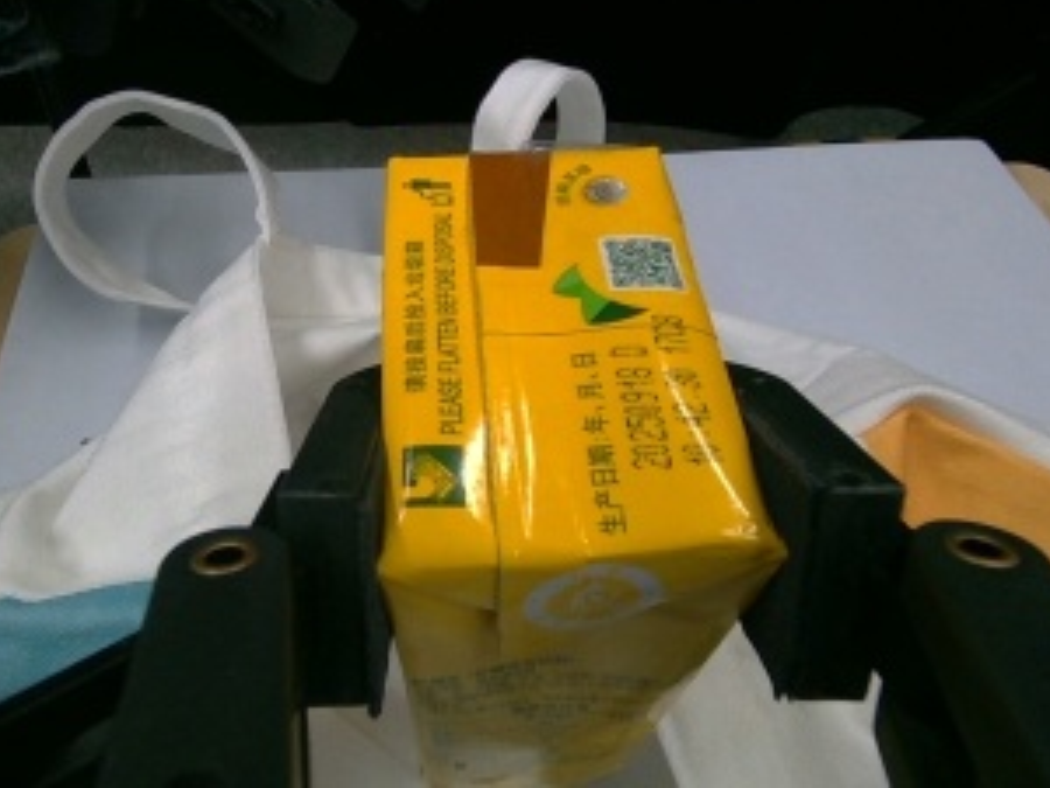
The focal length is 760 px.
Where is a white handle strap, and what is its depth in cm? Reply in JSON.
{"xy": [187, 117], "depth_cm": 24.8}
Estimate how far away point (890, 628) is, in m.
0.07
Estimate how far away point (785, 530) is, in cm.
7.3
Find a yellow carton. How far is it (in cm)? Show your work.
Position in the image: (586, 551)
Opposite edges: (389, 474), (746, 459)
Span in the image = sqrt((746 - 389)^2 + (474 - 459)^2) = 357 px
Actual span ≈ 3.4 cm
Distance = focal length * actual span / span in the image = 760 * 3.4 / 357 = 7.2 cm
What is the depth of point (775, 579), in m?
0.08
